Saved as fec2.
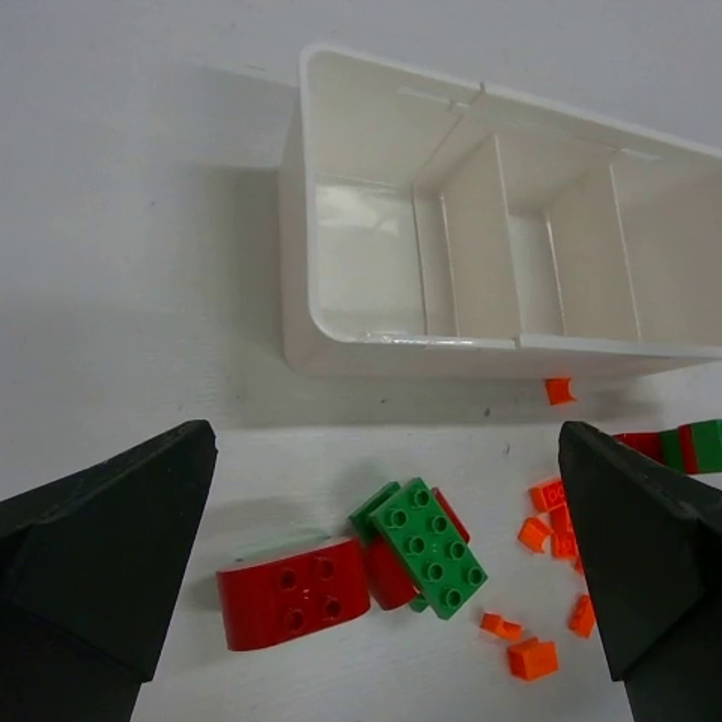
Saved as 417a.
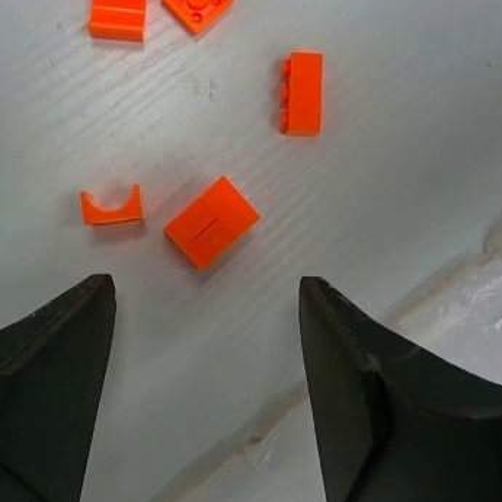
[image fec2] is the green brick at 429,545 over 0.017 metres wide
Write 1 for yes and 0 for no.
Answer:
1
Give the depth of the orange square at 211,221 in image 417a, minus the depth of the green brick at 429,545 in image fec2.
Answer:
-0.130 metres.
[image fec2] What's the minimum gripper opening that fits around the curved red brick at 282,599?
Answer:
Around 0.030 metres.
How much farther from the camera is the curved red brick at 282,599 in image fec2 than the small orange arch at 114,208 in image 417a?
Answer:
0.066 metres.
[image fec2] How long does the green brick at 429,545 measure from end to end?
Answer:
Around 0.062 metres.
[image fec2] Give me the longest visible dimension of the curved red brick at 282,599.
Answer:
Around 0.061 metres.
